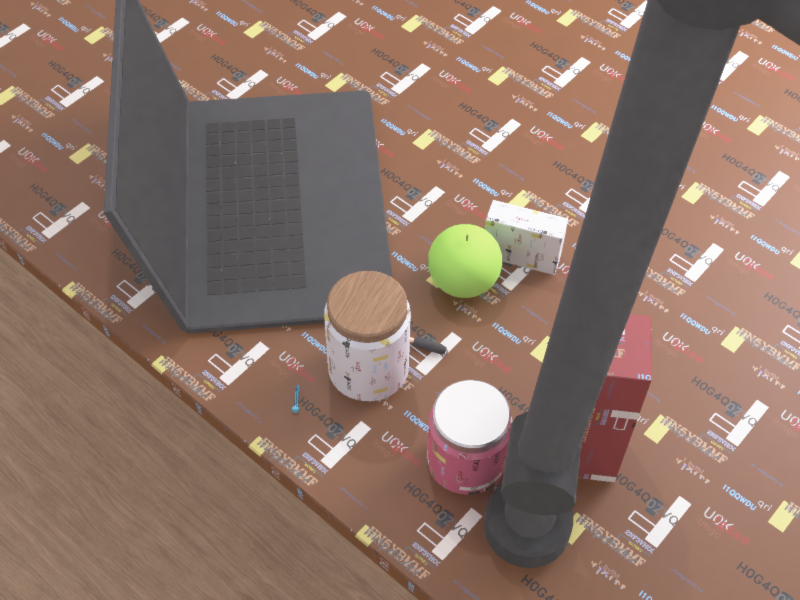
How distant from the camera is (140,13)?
134.3 centimetres

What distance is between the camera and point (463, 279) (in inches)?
50.24

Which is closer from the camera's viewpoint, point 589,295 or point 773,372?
point 589,295

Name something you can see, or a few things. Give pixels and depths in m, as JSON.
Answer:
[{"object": "laptop", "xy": [238, 191], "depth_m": 1.399}]

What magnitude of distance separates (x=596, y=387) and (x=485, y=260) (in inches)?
15.55

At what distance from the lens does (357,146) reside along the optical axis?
1444 mm

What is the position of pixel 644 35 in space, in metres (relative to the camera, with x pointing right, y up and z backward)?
(0.130, 0.141, -0.625)

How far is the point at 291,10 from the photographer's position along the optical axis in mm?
1602

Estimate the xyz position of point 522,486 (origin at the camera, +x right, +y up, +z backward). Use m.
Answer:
(0.107, -0.162, -1.018)

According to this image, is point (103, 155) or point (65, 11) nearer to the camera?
point (103, 155)

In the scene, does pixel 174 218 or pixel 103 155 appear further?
pixel 103 155

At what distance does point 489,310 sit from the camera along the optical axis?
1320mm

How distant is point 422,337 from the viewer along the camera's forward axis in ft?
4.26

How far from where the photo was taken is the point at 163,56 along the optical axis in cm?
140.5

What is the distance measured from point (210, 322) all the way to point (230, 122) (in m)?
0.30

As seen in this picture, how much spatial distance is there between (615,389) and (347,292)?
28.9 centimetres

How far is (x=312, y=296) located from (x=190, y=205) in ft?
0.65

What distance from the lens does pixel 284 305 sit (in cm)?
130.6
